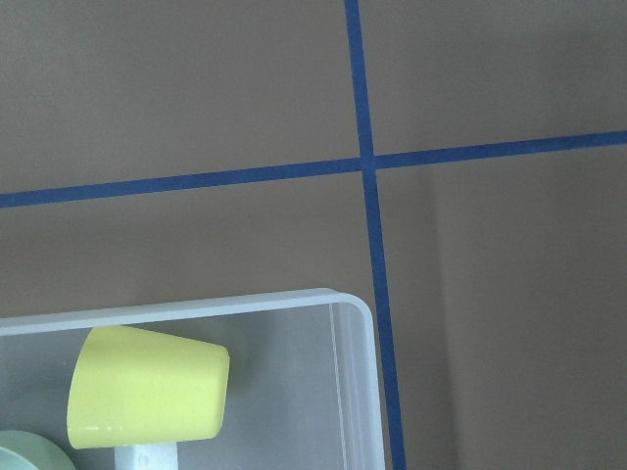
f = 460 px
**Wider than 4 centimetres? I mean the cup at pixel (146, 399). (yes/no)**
Yes.

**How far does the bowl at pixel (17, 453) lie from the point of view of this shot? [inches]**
11.8 inches.

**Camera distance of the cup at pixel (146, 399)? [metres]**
0.265 metres.

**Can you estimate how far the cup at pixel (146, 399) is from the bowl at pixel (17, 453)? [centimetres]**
11.6 centimetres.

